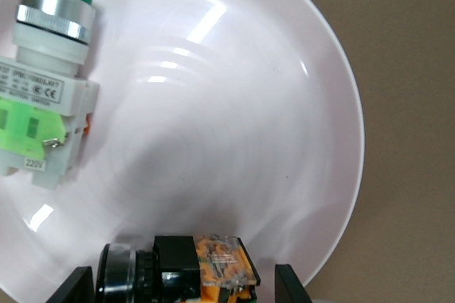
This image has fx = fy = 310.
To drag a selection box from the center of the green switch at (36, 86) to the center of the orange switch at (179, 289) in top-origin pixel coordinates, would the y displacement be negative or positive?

Positive

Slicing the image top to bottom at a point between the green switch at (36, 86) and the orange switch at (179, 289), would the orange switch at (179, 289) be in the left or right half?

Right

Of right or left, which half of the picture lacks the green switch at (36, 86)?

Right

